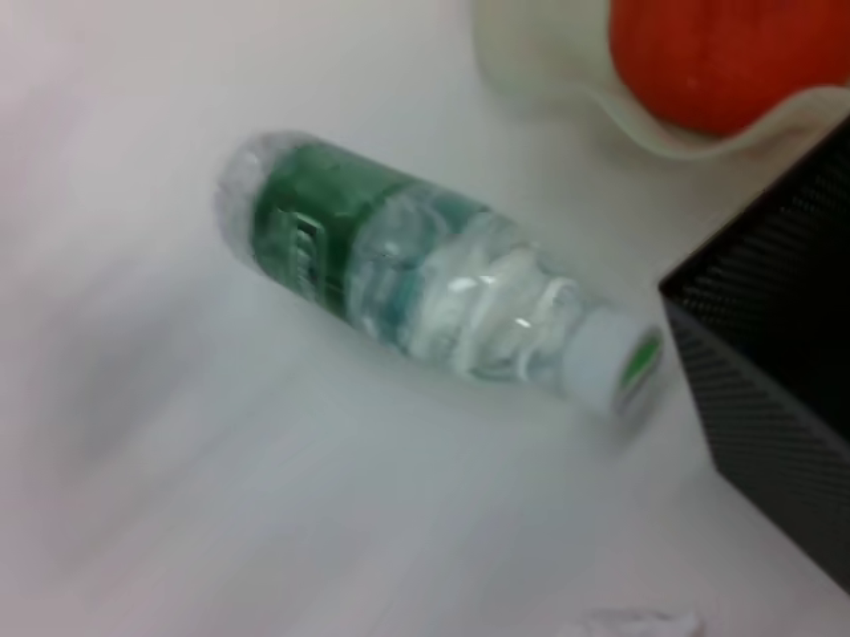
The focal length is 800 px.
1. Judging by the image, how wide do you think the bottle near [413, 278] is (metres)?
0.06m
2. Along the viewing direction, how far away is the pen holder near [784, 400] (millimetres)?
149mm
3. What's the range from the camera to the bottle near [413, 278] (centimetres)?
26cm
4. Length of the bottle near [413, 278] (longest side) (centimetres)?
18cm
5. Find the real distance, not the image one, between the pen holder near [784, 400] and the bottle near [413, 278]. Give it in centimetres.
13cm
